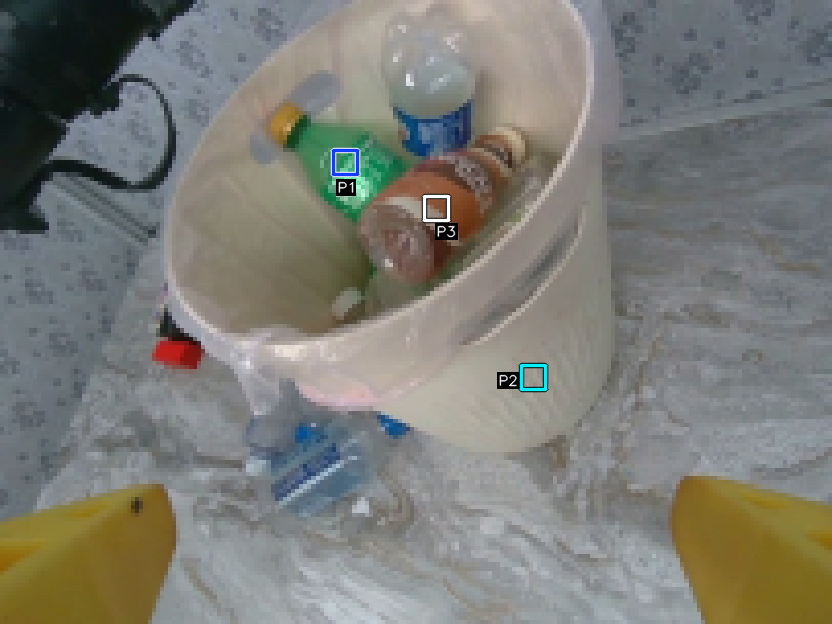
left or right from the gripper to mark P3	Right
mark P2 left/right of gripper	Right
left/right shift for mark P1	Left 2.0 inches
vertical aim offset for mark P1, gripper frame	Up 0.6 inches
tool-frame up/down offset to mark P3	Up 0.1 inches
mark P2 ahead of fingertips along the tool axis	7.9 inches
